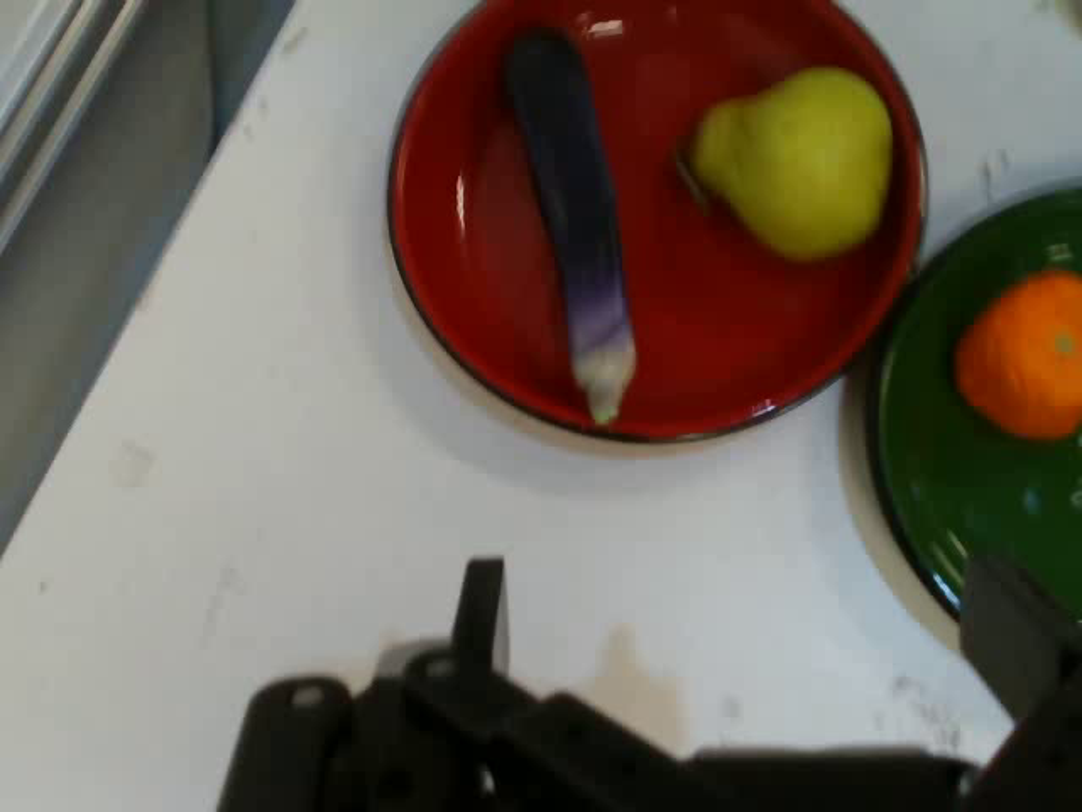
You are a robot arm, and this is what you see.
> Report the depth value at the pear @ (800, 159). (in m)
About 0.430 m from the camera.
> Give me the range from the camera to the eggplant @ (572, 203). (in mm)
About 468 mm from the camera.
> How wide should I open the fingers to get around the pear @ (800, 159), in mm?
Maybe 77 mm.
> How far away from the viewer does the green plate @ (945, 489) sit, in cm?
45.4 cm, roughly.
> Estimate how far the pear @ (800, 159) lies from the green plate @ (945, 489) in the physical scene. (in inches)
The distance is about 6.2 in.
